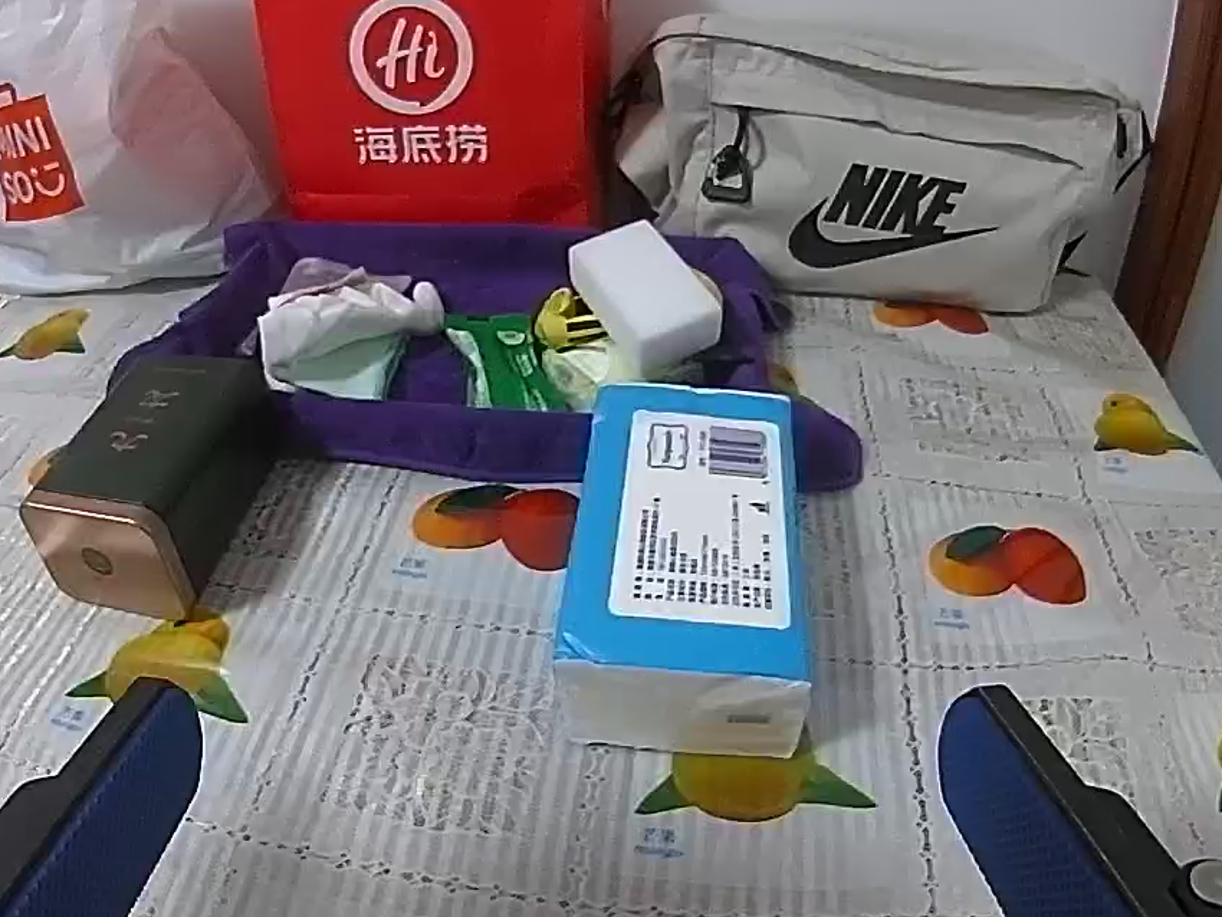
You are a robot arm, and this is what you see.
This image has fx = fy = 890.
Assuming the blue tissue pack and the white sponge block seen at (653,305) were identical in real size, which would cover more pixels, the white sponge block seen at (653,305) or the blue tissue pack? the blue tissue pack
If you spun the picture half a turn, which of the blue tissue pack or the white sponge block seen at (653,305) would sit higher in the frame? the blue tissue pack
